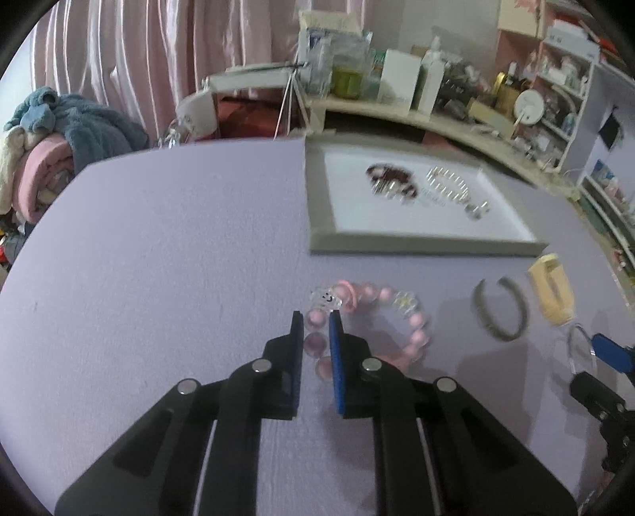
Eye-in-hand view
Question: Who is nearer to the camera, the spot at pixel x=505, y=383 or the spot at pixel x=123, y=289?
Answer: The spot at pixel x=505, y=383.

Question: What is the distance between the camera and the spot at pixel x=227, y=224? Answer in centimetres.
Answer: 21.2 centimeters.

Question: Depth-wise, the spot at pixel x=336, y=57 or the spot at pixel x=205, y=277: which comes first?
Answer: The spot at pixel x=205, y=277.

